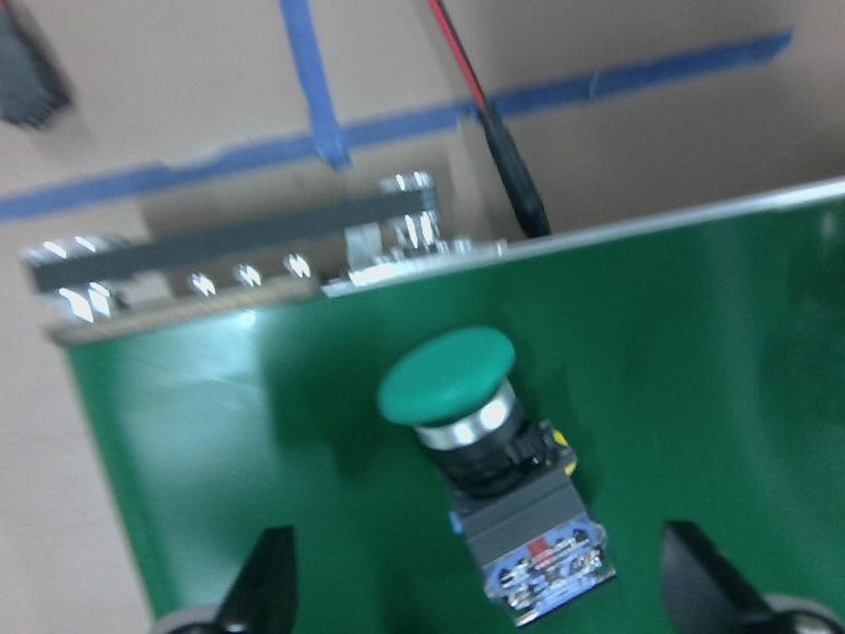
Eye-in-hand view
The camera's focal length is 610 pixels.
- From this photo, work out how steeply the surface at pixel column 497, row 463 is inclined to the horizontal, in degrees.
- 7 deg.
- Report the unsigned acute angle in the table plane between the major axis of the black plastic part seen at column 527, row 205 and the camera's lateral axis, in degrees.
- 64 deg.
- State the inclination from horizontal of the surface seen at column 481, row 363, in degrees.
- 32 deg.
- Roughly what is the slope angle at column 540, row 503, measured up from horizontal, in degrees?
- 5 deg.
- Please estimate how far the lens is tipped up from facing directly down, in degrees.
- 12 deg.
